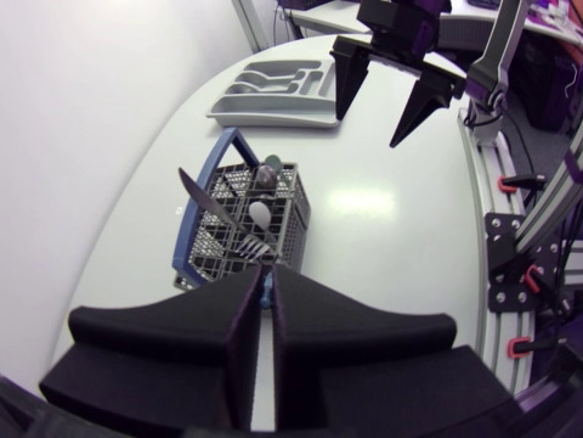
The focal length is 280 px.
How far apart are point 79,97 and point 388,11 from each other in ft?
2.48

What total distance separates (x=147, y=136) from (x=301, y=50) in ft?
2.06

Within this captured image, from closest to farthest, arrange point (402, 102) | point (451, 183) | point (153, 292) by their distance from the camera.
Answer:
point (451, 183), point (153, 292), point (402, 102)

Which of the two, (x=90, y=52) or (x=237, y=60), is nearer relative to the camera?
(x=90, y=52)

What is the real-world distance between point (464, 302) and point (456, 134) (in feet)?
1.19

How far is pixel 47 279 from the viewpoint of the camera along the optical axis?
0.49 metres

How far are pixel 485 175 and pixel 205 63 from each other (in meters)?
1.10

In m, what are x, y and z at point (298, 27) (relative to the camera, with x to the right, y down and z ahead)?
(0.059, -1.117, 1.336)

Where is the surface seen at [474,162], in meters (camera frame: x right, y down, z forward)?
(0.341, -0.096, 0.421)

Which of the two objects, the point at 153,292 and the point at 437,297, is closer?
the point at 437,297

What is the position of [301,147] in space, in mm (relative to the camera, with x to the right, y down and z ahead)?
(24, -158, 599)

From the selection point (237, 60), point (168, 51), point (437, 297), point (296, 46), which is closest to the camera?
point (437, 297)

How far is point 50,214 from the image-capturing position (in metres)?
0.50

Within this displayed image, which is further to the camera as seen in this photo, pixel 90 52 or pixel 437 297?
pixel 90 52

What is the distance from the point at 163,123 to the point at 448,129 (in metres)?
0.88

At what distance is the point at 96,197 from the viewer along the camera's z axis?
24.97 inches

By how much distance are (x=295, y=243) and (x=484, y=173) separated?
36.3 cm

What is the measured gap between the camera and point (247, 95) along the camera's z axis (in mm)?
683

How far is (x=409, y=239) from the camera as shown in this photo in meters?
0.43

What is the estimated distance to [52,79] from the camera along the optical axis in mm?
427

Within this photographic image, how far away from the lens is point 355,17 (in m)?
0.96

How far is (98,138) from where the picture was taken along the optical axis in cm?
61.5

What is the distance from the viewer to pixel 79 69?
49.6 centimetres
